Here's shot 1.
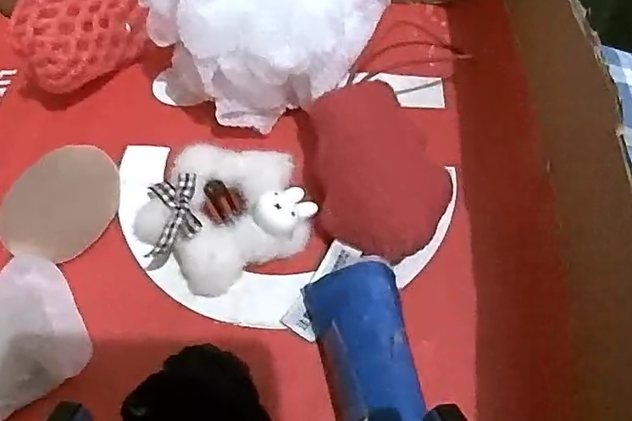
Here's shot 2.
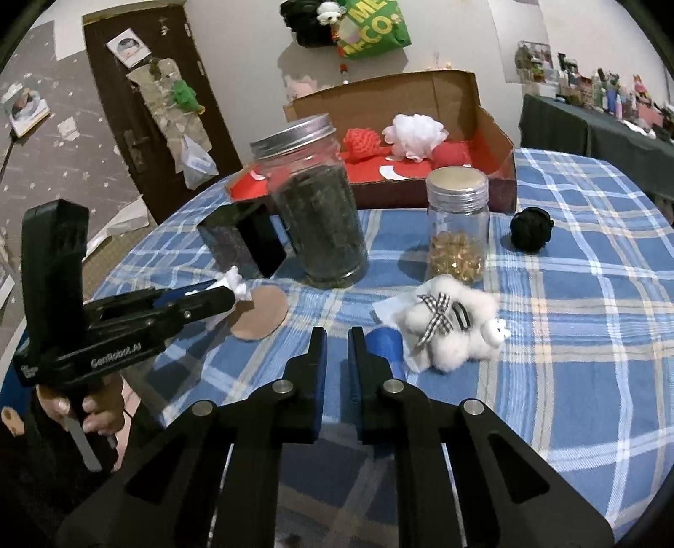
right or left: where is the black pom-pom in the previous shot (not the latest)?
left

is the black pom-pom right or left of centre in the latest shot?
right

